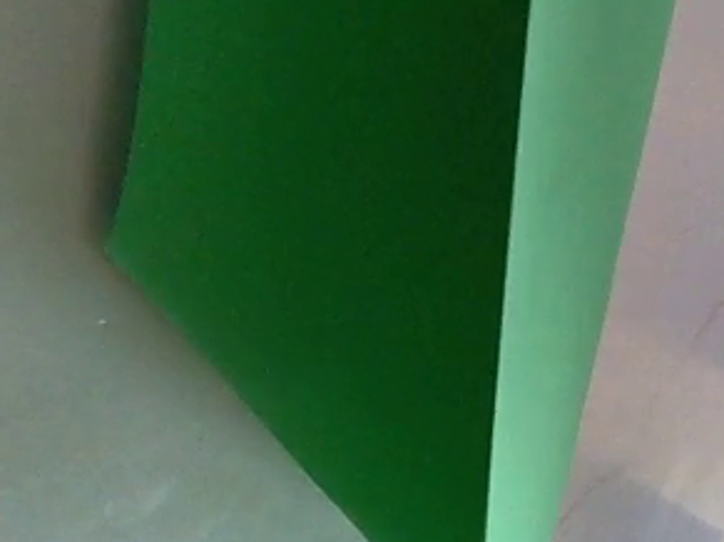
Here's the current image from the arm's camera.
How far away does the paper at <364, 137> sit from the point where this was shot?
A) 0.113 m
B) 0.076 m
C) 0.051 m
B) 0.076 m
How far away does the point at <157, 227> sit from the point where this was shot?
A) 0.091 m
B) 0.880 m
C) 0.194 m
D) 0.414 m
A) 0.091 m
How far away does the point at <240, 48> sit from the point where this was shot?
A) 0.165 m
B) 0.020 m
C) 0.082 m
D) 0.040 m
C) 0.082 m
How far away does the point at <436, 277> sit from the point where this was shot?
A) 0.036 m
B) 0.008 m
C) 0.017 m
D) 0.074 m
D) 0.074 m
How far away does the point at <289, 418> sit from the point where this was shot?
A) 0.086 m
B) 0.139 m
A) 0.086 m
